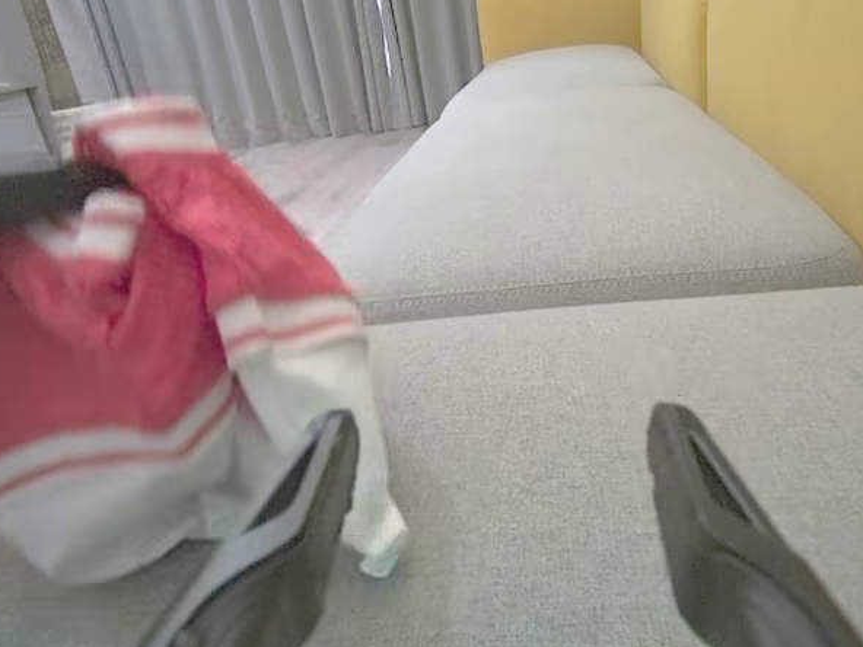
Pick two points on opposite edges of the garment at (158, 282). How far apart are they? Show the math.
True size: about 16.8 cm
Opposite edges: (154, 99), (166, 550)
Size in the image = sqrt((166 - 154)^2 + (550 - 99)^2) = 451 px
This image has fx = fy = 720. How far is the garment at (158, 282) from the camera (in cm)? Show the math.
Depth = focal length * true size / size in the image = 720 * 16.8 / 451 = 26.8 cm
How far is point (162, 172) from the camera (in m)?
0.249
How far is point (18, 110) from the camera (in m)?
2.690
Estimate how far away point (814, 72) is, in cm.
82.9
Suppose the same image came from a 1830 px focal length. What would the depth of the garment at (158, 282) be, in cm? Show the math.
Depth = focal length * true size / size in the image = 1830 * 16.8 / 451 = 68.2 cm
